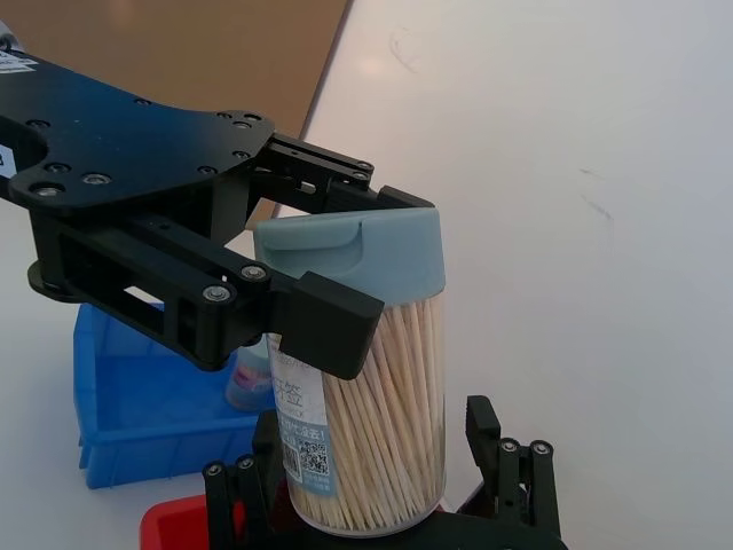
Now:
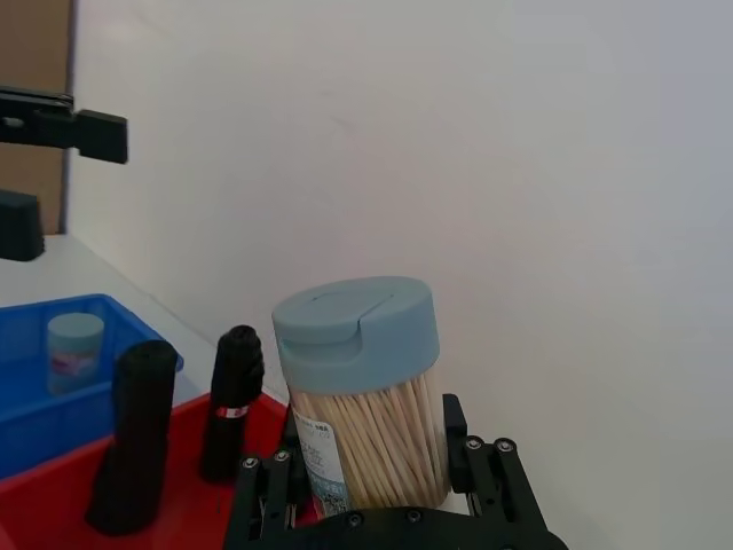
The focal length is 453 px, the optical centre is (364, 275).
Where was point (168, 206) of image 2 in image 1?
hidden
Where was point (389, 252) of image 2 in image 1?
[619, 373]
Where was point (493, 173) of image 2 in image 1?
out of view
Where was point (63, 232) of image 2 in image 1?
hidden
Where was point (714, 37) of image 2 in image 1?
out of view
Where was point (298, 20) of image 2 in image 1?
[572, 78]
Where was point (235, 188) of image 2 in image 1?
[445, 240]
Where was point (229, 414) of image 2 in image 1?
hidden
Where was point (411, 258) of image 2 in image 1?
[649, 391]
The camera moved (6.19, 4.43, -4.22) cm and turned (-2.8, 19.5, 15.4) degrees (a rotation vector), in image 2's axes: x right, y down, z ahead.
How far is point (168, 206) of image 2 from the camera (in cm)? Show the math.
Match in image 1: hidden, so can't triangulate
Depth by eye ≈ 66.9 cm
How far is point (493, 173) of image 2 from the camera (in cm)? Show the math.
Match in image 1: out of view, so can't triangulate
Depth by eye ≈ 40.1 cm
